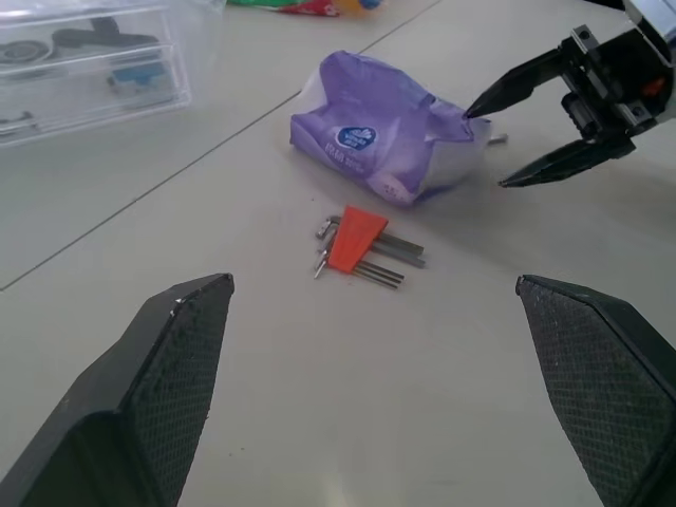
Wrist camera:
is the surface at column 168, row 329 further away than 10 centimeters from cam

No

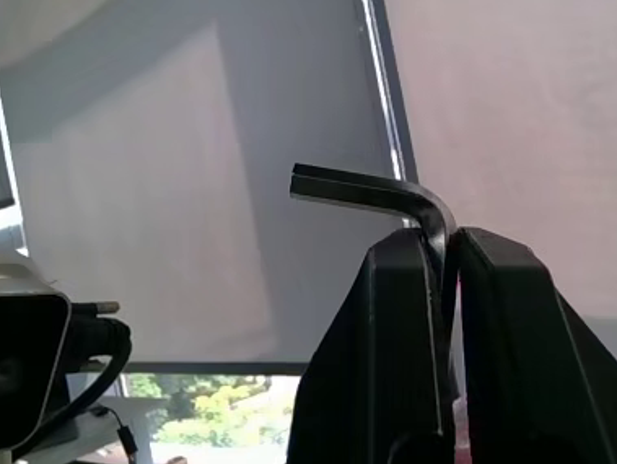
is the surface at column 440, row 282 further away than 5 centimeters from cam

Yes

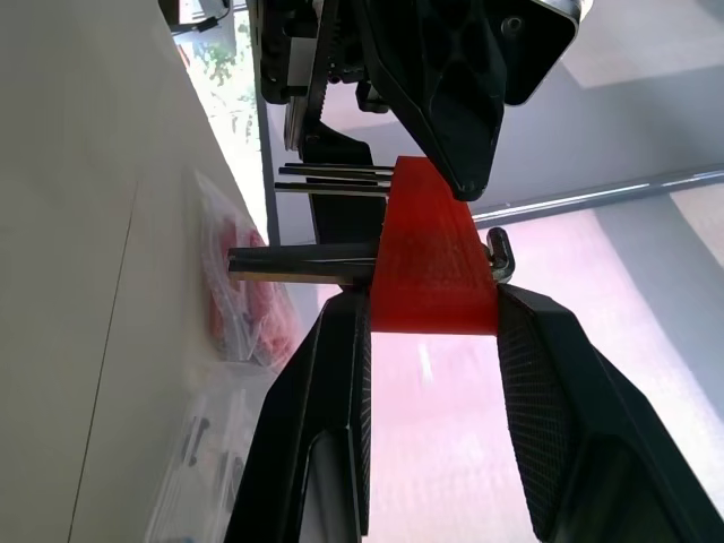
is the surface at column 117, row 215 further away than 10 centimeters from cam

Yes

